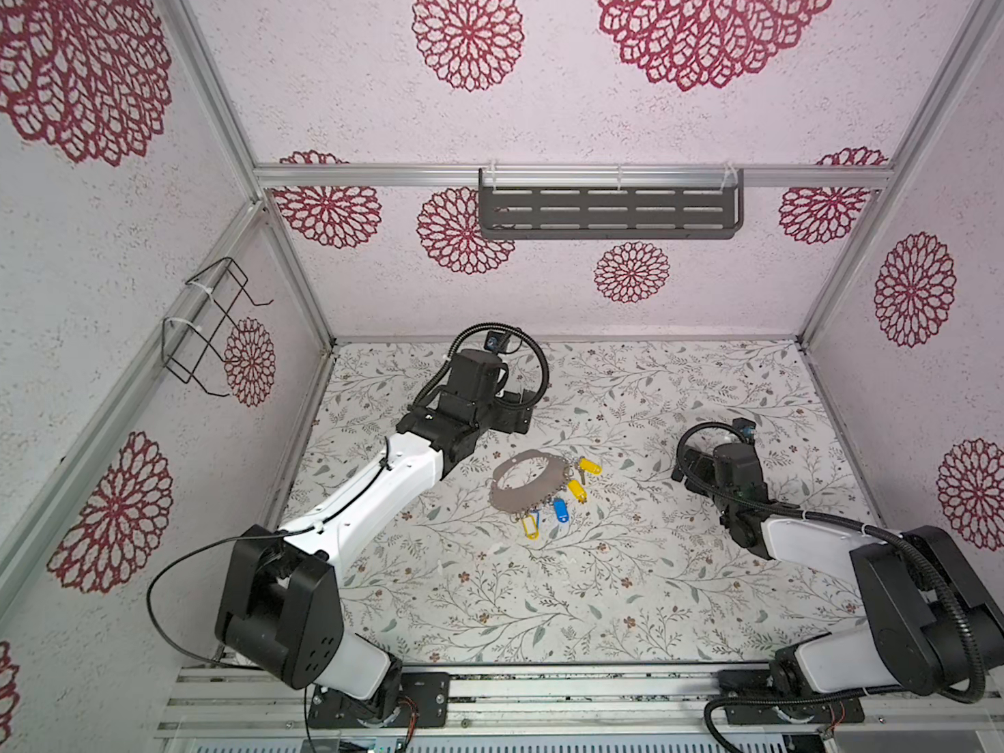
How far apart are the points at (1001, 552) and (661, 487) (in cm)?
51.4
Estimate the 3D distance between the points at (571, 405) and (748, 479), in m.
0.467
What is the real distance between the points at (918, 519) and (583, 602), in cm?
63.3
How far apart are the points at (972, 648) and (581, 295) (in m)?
0.935
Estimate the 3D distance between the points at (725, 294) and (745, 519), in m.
0.651
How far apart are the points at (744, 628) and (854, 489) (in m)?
0.375
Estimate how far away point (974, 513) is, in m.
0.808
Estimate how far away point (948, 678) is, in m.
0.433
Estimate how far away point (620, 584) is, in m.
0.869
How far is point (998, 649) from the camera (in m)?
0.442
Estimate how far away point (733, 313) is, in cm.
124.2
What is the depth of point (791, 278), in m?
1.161
